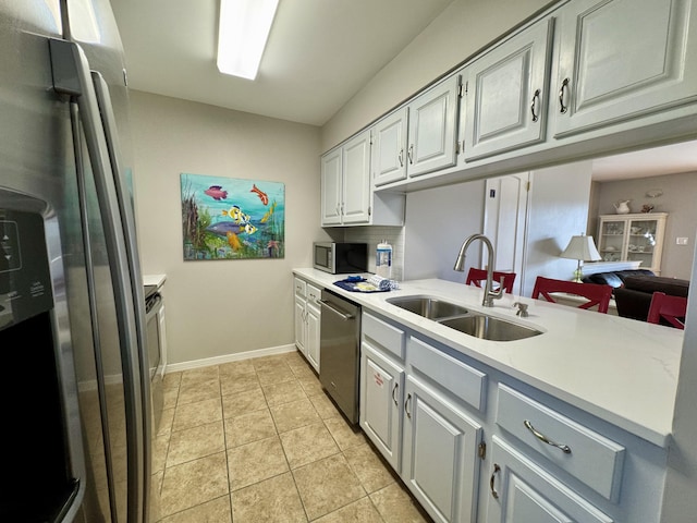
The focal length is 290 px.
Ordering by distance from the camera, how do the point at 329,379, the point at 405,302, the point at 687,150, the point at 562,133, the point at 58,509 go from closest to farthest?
the point at 58,509 → the point at 562,133 → the point at 405,302 → the point at 329,379 → the point at 687,150

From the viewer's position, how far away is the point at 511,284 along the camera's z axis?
2.45m

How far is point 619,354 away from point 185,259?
3.07m

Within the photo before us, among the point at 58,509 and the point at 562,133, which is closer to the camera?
the point at 58,509

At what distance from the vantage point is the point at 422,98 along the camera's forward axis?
1.78m

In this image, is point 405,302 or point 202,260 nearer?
point 405,302

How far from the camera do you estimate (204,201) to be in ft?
9.07

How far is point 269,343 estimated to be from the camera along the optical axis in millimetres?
3211

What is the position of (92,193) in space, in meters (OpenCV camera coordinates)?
(-0.45, -0.12, 0.51)

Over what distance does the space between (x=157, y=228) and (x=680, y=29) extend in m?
3.26

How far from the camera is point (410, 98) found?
1.89 meters

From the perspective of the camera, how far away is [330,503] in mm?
1477

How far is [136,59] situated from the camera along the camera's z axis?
2.06m

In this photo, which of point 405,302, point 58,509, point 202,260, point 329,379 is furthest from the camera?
point 202,260

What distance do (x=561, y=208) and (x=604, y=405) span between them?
3.54m

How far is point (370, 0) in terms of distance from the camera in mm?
1536

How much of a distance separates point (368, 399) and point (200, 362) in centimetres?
195

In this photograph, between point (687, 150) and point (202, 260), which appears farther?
point (687, 150)

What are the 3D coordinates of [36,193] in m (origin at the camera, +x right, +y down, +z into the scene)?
(-0.40, -0.09, 0.37)

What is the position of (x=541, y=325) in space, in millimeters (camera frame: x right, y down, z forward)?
(893, 294, 1348)

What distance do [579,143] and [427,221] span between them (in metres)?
1.41

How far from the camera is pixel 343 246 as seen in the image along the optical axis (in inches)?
112

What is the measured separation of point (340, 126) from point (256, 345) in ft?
7.92
